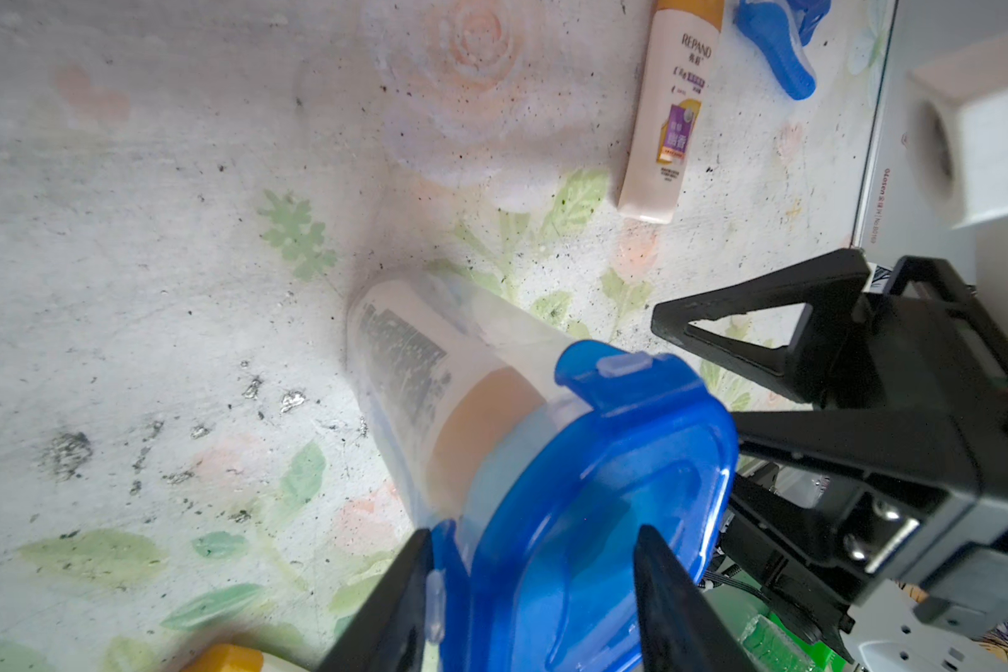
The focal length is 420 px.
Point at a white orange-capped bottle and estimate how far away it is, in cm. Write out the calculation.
Location: (688, 19)
Edge pixels: (641, 89), (701, 104)
Size in the image = √((701 − 641)² + (104 − 89)²) = 62 px
Actual size ≈ 3.5 cm
Depth = focal length × actual size / size in the image = 420 × 3.5 / 62 = 23.7 cm
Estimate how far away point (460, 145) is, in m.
0.196
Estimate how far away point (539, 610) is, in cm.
8.7
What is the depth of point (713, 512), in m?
0.115
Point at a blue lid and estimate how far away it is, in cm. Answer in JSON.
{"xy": [541, 639], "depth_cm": 9.1}
